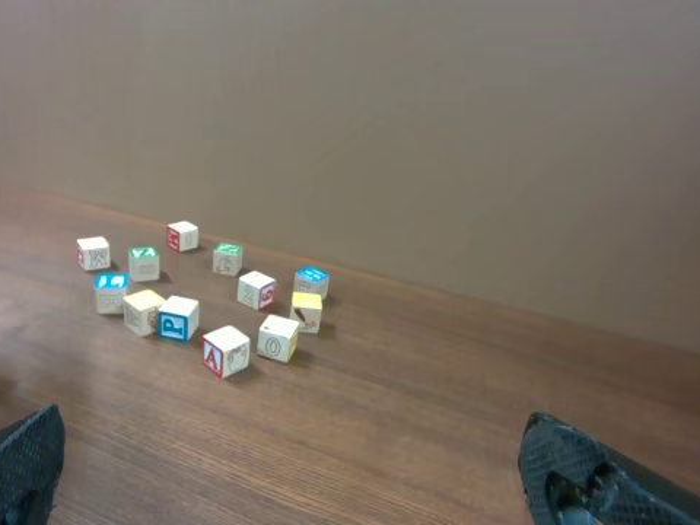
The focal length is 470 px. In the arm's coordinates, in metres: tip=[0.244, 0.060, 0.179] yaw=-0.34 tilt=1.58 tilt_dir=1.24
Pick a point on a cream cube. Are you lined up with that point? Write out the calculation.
Cream cube: at (276, 344)
Going straight down, the gripper lands: below the image
Offset right in the image ≈ 0.004 m
Offset up in the image ≈ 0.287 m
Image right, in the arm's axes = (cos(yaw), sin(yaw)) = (cos(-0.34), sin(-0.34)) = (0.943, -0.333)
Image up, in the arm's axes = (-sin(yaw), cos(yaw)) = (0.333, 0.943)
Move = offset right × image right + offset up × image up = 0.004 × (0.943, -0.333) + 0.287 × (0.333, 0.943) = (0.099, 0.269) m
New position = tip + move = (0.244, 0.060) + (0.099, 0.269) = (0.343, 0.329) m
Distance to move = √(0.099² + 0.269²) = 0.287 m
Lined up (within 0.02 m)? 0.287 ≥ 0.02, so no
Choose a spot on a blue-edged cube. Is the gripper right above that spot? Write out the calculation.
Blue-edged cube: at (178, 312)
Going straight down, the gripper lands: below the image
Offset right in the image ≈ -0.089 m
Offset up in the image ≈ 0.305 m
Image right, in the arm's axes = (cos(yaw), sin(yaw)) = (cos(-0.34), sin(-0.34)) = (0.943, -0.333)
Image up, in the arm's axes = (-sin(yaw), cos(yaw)) = (0.333, 0.943)
Move = offset right × image right + offset up × image up = -0.089 × (0.943, -0.333) + 0.305 × (0.333, 0.943) = (0.018, 0.317) m
New position = tip + move = (0.244, 0.060) + (0.018, 0.317) = (0.262, 0.377) m
Distance to move = √(0.018² + 0.317²) = 0.318 m
Lined up (within 0.02 m)? 0.318 ≥ 0.02, so no
